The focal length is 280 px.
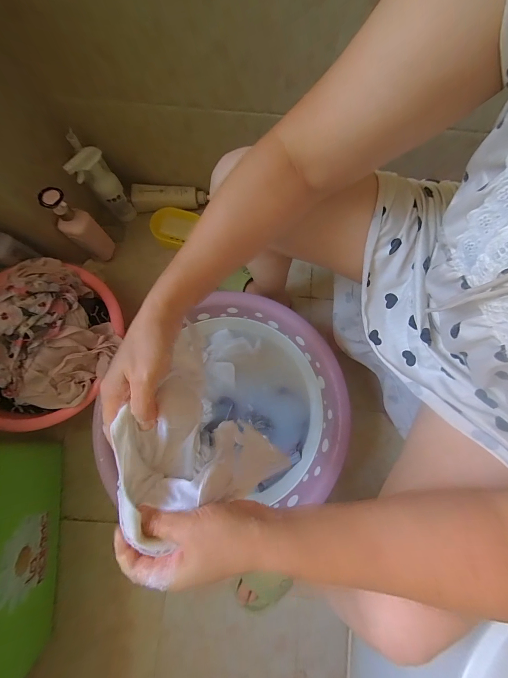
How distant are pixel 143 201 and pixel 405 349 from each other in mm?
818

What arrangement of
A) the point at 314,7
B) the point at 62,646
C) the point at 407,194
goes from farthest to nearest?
1. the point at 62,646
2. the point at 314,7
3. the point at 407,194

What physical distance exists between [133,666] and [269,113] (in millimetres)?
1223

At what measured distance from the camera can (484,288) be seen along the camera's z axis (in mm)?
215

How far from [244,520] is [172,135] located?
2.645ft

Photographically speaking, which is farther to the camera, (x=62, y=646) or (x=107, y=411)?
(x=62, y=646)

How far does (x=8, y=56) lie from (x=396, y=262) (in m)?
0.843

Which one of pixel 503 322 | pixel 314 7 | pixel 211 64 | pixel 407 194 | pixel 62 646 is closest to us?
pixel 503 322

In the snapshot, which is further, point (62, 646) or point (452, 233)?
point (62, 646)

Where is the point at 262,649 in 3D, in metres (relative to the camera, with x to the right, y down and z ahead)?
(0.021, 0.697, 0.655)

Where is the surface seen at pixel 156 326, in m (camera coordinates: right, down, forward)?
(-0.087, -0.011, 0.259)

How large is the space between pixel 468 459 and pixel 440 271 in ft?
0.713

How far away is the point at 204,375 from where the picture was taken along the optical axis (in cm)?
70.9

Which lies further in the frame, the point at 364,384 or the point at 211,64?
the point at 364,384

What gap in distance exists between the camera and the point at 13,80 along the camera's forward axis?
0.583 metres

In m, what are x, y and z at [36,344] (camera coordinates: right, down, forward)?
(-0.424, 0.011, 0.571)

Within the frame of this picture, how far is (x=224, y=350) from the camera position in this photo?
28.40 inches

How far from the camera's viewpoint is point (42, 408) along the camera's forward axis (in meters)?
0.647

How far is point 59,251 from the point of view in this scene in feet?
2.599

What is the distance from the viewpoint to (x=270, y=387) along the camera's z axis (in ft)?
2.358

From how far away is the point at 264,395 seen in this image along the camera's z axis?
712 mm

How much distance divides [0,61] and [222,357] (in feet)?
2.414

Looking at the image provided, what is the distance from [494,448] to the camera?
0.991 feet
